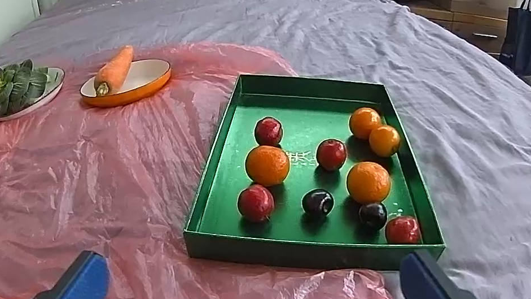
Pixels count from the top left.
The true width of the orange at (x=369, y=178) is 4.3 centimetres.
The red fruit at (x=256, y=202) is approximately 3.3 centimetres in width.
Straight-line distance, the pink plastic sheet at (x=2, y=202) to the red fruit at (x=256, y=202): 31.9 centimetres.
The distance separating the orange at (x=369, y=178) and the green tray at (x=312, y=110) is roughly 18.6 centimetres.
